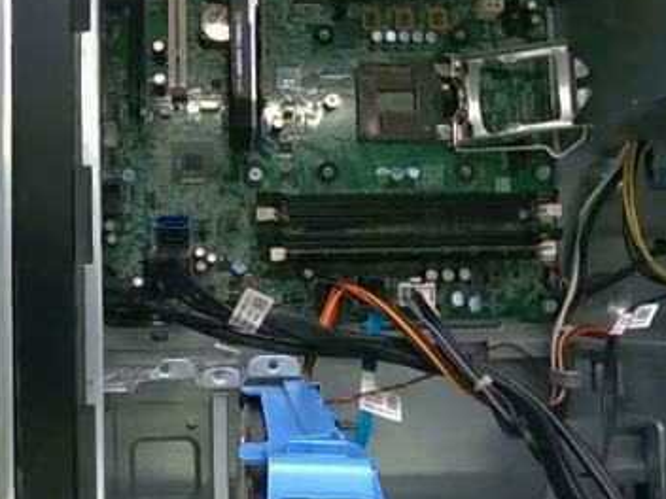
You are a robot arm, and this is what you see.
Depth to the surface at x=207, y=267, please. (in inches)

15in

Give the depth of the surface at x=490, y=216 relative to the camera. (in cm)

41cm

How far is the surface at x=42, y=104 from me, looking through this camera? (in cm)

23cm

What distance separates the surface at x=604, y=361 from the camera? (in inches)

14in

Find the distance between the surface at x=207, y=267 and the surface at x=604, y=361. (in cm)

19cm

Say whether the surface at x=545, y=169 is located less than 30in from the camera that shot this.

Yes

